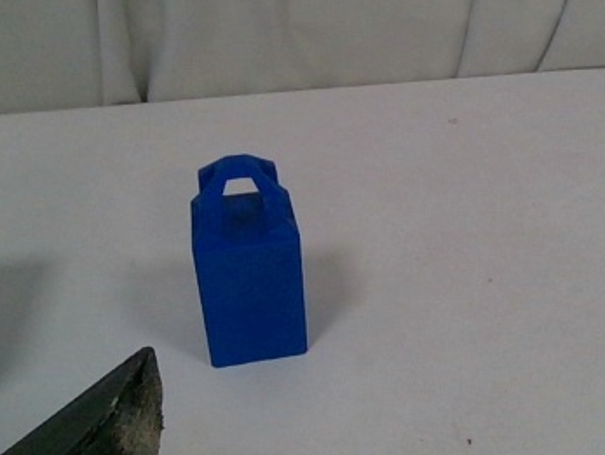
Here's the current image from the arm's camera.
Prompt: At what distance from the camera does pixel (377, 414) appear?
(a) 81 centimetres
(b) 50 centimetres
(c) 19 centimetres
(d) 30 centimetres
Response: (d) 30 centimetres

Prompt: Checking: how far is pixel (180, 150) from my camera right now?
(a) 35 centimetres
(b) 54 centimetres
Response: (b) 54 centimetres

Prompt: Tell me the distance from the viewpoint to pixel (443, 232).
(a) 86 centimetres
(b) 60 centimetres
(c) 43 centimetres
(d) 30 centimetres
Response: (c) 43 centimetres

